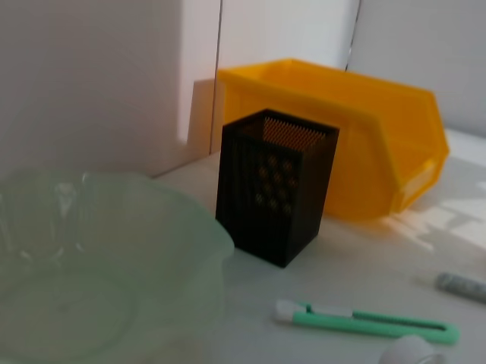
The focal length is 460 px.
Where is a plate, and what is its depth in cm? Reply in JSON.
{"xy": [91, 280], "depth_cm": 33.6}
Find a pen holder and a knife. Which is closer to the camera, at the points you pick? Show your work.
Pen holder: pixel (278, 186), depth ≈ 35.0 cm
Knife: pixel (373, 322), depth ≈ 31.7 cm
Depths: 31.7 < 35.0
Closer: knife
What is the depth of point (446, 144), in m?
0.488
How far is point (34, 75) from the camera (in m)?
0.345
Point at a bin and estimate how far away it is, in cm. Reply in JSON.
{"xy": [365, 151], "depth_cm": 40.8}
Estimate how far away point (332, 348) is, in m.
0.304
